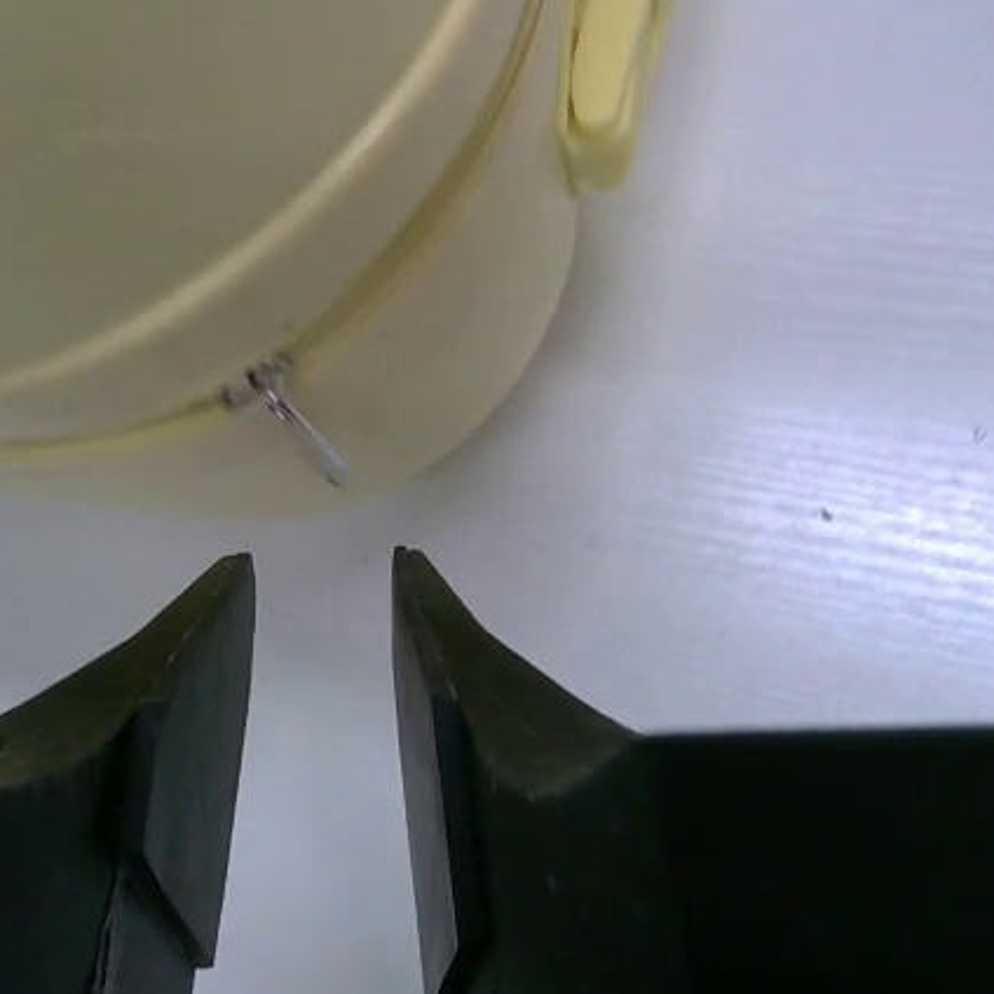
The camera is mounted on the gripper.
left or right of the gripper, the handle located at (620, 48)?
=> Right, as far as I can tell.
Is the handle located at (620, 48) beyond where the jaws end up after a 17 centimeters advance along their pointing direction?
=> No
